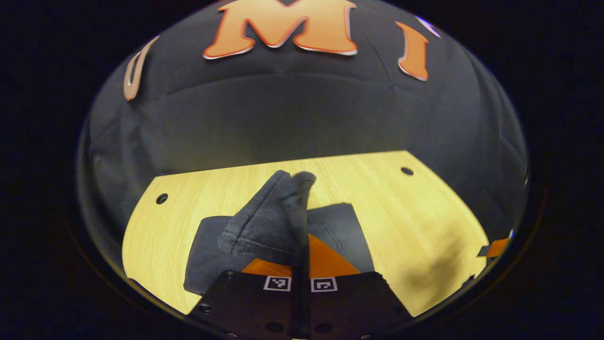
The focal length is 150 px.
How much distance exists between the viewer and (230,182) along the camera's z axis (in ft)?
1.43

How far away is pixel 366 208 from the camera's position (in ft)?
1.14

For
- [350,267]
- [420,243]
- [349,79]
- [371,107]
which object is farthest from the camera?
[371,107]

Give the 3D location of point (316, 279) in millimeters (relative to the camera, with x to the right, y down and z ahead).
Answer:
(10, 77, 74)

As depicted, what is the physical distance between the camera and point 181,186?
0.41 m

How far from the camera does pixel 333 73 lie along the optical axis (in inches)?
11.11

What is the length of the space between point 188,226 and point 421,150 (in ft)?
3.11

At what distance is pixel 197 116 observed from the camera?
0.31 m

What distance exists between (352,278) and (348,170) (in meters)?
0.43

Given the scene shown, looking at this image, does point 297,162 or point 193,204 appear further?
point 297,162

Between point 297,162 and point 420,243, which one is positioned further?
point 297,162

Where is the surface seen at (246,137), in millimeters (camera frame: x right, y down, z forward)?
(-157, -115, 397)

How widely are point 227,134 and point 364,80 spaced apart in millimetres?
409

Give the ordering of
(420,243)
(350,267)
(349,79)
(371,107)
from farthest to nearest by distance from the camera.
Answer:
1. (371,107)
2. (349,79)
3. (420,243)
4. (350,267)

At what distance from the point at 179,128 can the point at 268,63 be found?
322 millimetres

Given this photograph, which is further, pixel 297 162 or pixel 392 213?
pixel 297 162

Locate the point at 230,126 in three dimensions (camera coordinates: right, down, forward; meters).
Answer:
(-0.194, -0.145, 0.358)

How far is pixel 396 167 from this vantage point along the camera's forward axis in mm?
478

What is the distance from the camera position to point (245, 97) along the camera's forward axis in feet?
1.00

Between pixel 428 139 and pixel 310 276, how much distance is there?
75.8cm

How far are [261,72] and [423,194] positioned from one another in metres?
0.60

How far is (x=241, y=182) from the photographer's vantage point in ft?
1.43

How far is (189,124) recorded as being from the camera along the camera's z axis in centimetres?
32.2
